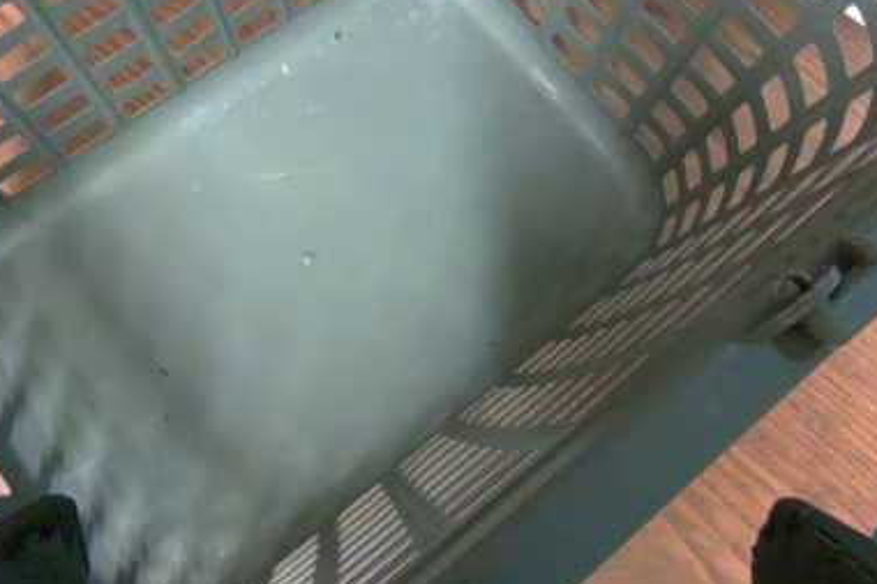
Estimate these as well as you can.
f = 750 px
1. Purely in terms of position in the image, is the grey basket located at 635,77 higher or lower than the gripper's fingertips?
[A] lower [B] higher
[B] higher
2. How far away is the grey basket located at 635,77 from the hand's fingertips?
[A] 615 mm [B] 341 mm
[B] 341 mm
